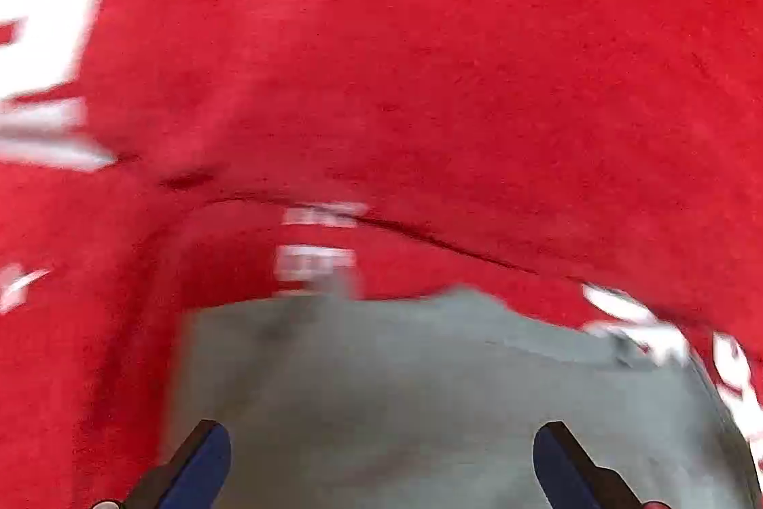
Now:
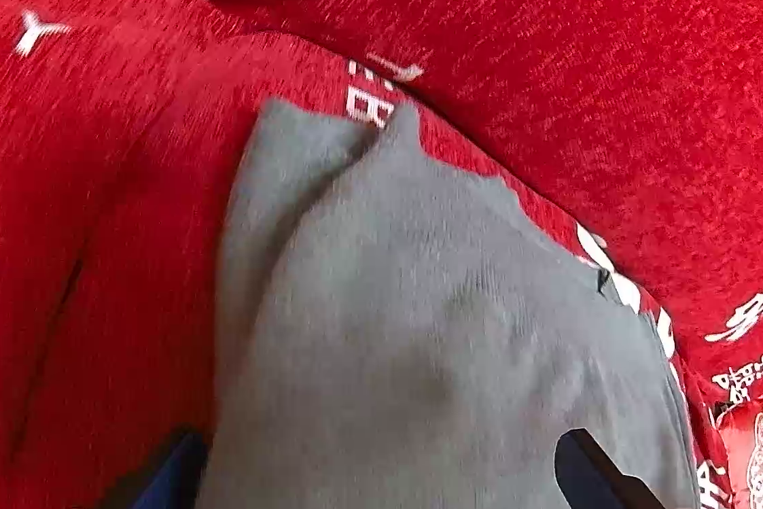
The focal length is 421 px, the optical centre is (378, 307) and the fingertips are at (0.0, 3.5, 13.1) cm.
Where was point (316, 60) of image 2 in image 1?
[263, 222]
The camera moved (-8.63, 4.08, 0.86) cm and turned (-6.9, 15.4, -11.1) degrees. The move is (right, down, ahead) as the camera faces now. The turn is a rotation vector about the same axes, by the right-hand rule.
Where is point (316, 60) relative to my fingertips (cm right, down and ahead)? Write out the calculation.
In image 1: (263, 222)
Lens distortion: noticeable, but triangulation still works here
Corrected for the turn = (263, 222) rotated by (6.9, -15.4, 11.1) degrees = (150, 118)
Shift in x = 150 - 316 = -166 px
Pixels from centre = 150 - 378 = -228 px
Depth = (focal length * move right - pixels from centre * move ahead) / shift = (421 * (-8.63) - (-228) * 0.86) / (-166) = (-3633.23 - (-196.08)) / (-166) = -3437.15 / (-166) = 20.7 cm
Right of the camera ≈ -3.6 cm
Down from the camera ≈ -14.0 cm
From the fingertips = (right, down, depth) - fingertips = (-3.6, -14.0, 20.7) - (0.0, 3.5, 13.1) = (-3.6, -17.5, 7.6) cm
Is that point where the fingertips would close? no
